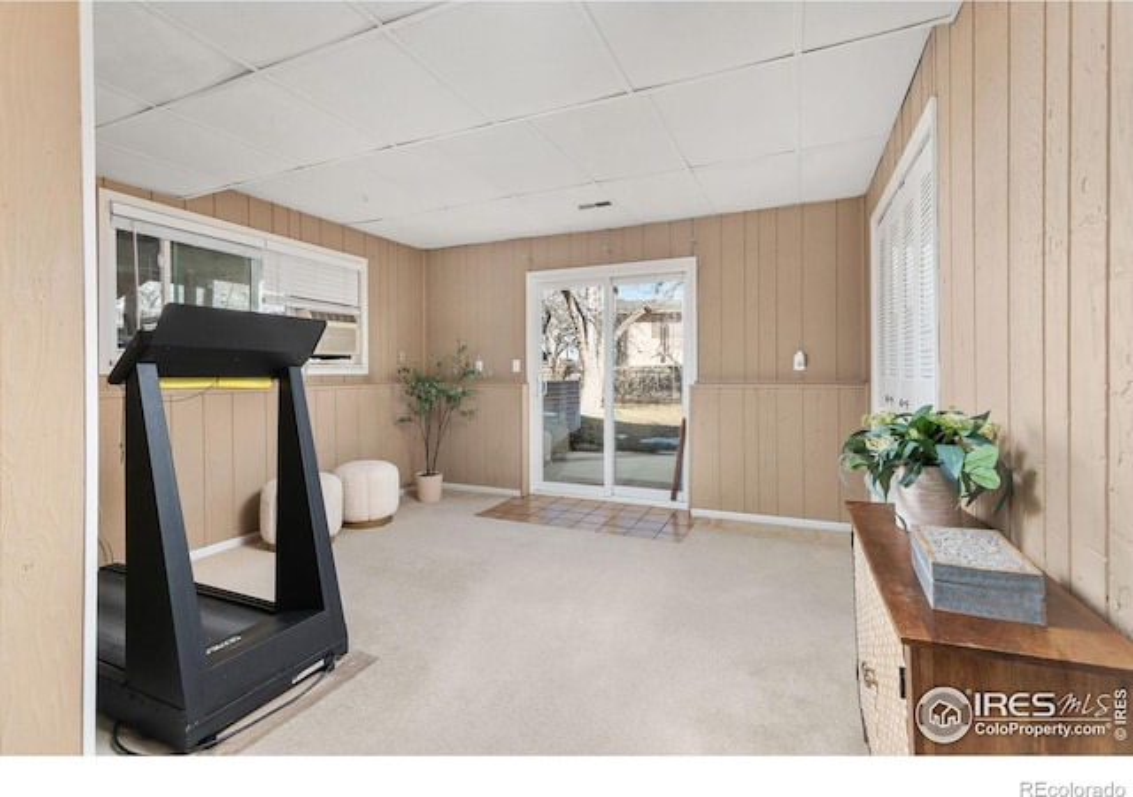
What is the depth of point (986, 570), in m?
0.950
